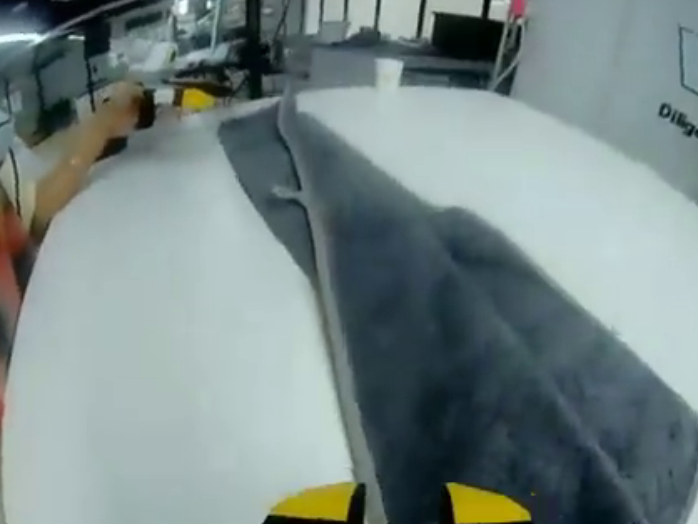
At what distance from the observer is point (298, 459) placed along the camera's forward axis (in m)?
0.15

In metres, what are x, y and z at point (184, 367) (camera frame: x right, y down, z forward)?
(-0.104, 0.061, 0.197)

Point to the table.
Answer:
(171, 374)

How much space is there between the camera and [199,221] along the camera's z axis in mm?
331

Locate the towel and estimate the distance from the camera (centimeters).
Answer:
(505, 359), 19.1 centimeters

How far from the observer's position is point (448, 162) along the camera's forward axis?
45.5 cm

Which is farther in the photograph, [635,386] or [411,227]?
[411,227]

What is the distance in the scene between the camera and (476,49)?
288.6 centimetres

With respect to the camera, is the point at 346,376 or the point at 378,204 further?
the point at 378,204

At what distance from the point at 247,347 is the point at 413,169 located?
0.31 meters

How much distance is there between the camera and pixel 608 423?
0.15 metres

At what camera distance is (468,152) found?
1.621 ft

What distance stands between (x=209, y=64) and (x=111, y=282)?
53.0 centimetres

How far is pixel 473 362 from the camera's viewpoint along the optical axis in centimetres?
19.1

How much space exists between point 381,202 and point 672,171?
2.52 metres

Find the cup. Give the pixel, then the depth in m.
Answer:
[388,72], 0.782 m

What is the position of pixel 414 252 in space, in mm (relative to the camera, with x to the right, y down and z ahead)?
(52, -8, 278)

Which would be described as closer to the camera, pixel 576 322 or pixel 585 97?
pixel 576 322

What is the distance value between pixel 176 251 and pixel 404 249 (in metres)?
0.20

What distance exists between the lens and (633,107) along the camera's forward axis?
169.8 centimetres
